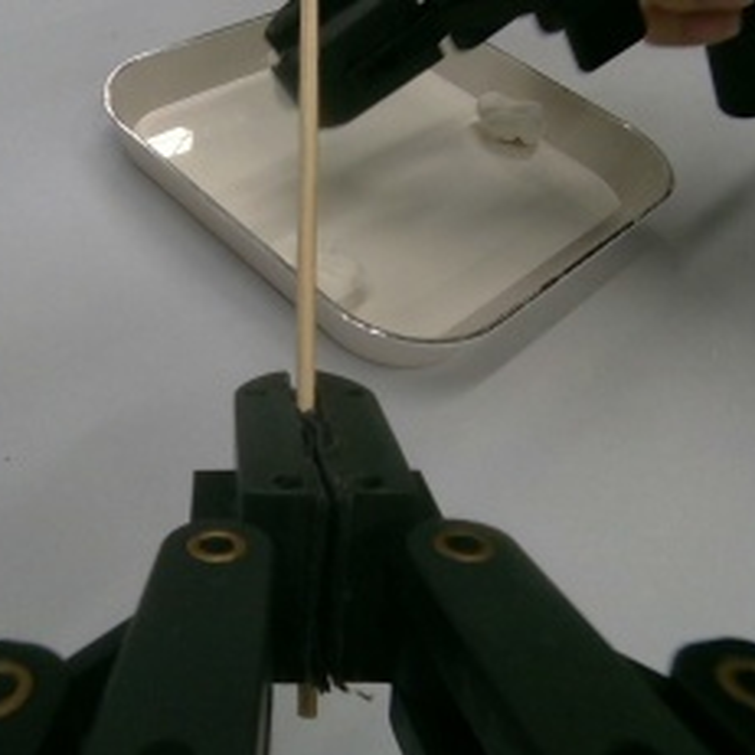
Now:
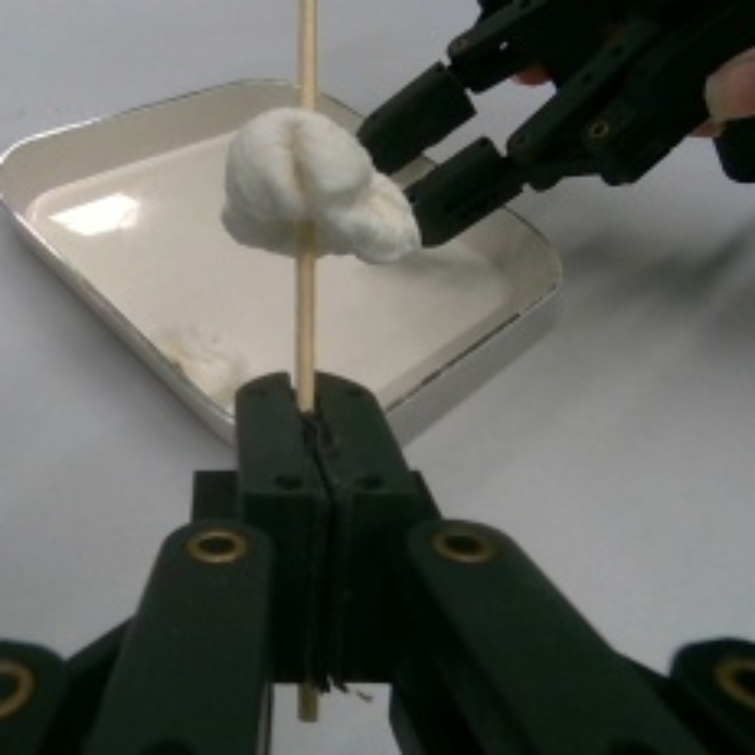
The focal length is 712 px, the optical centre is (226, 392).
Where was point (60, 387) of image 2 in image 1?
[187, 301]
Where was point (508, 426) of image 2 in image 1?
[624, 335]
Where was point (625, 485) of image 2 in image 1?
[745, 392]
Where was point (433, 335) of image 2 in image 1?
[544, 246]
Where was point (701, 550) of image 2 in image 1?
out of view
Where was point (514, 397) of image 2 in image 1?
[629, 306]
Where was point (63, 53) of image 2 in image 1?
out of view
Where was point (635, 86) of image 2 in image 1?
out of view
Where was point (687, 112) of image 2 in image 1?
moved
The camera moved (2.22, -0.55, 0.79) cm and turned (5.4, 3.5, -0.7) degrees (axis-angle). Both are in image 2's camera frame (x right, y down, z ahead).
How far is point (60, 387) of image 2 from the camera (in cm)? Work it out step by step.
Same point in image 1: (187, 301)
Lens distortion: small
With the camera's turn undone = (187, 301) rotated by (-5.4, -3.5, 0.7) degrees = (144, 368)
Parallax in x = 144 - 60 = 84 px
Pixels from centre = 144 - 226 = -82 px
Depth = (focal length * move right - pixels from centre * move ahead) / parallax = (712 * 2.22 - (-82) * 0.79) / 84 = (1580.64 - (-64.78)) / 84 = 1645.42 / 84 = 19.6 cm
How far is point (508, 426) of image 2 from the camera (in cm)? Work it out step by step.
Same point in image 1: (624, 335)
Lens distortion: small
With the camera's turn undone = (624, 335) rotated by (-5.4, -3.5, 0.7) degrees = (568, 407)
Parallax in x = 568 - 508 = 60 px
Pixels from centre = 568 - 226 = 342 px
Depth = (focal length * move right - pixels from centre * move ahead) / parallax = (712 * 2.22 - 342 * 0.79) / 60 = (1580.64 - 270.18) / 60 = 1310.46 / 60 = 21.8 cm
